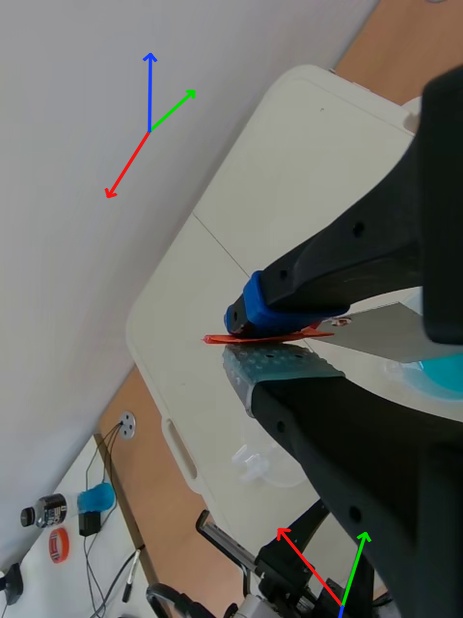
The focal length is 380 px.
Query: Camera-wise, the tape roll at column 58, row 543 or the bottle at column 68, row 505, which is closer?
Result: bottle
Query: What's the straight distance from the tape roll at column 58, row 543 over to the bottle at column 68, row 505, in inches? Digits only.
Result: 12.7
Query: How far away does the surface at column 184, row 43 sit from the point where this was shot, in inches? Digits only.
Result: 22.3
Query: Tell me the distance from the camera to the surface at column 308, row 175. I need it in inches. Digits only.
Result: 19.4
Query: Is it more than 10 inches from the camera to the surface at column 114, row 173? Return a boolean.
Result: true
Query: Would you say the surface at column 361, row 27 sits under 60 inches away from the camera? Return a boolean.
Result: true
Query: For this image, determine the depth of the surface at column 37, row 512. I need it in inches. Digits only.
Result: 34.1
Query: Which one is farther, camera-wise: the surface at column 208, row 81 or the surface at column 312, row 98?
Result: surface at column 208, row 81
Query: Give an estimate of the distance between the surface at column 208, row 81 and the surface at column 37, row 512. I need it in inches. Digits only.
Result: 38.6
